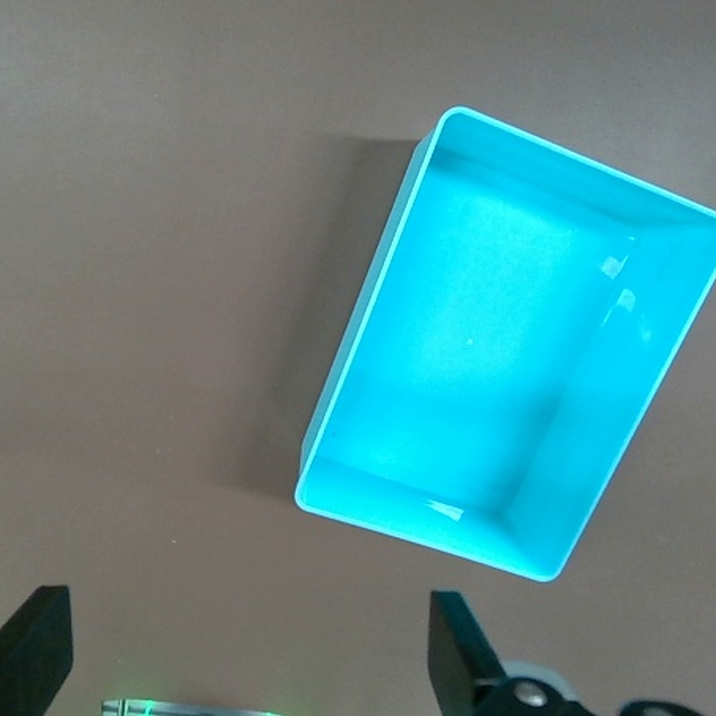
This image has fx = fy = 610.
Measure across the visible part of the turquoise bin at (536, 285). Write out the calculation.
Physical span ≈ 31.4 cm
Opposite edges: (428, 545), (589, 160)
Apparent span = √((589 − 428)² + (545 − 160)²) = 417 px
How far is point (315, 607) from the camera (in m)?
0.632
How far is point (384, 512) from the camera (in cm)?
52.1
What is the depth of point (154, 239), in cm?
52.7
